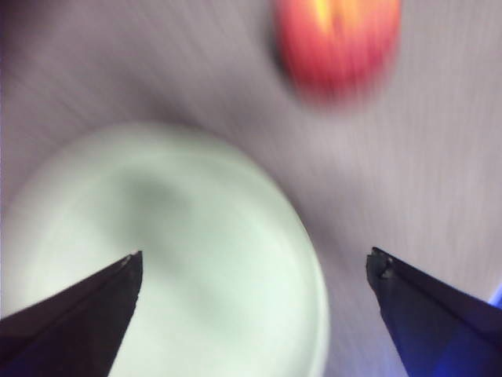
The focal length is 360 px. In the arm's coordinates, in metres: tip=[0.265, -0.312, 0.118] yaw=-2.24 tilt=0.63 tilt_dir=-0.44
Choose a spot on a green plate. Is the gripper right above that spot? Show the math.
Green plate: pixel (232, 302)
Spot straight below the gripper: (282, 269)
Error right in the picture ≈ -0.032 m
Error up in the picture ≈ -0.020 m
Picture right, in the arm's axes = (cos(yaw), sin(yaw)) = (cos(-2.24), sin(-2.24)) = (-0.620, -0.784)
Picture up, in the arm's axes = (-sin(yaw), cos(yaw)) = (0.784, -0.620)
Move = error right × picture right + error up × picture up = -0.032 × (-0.620, -0.784) + (-0.020) × (0.784, -0.620) = (0.004, 0.037) m
New position = tip + move = (0.265, -0.312) + (0.004, 0.037) = (0.269, -0.275) m
Distance to move = √(0.004² + 0.037²) = 0.037 m
Lined up (within 0.02 m)? 0.037 ≥ 0.02, so no
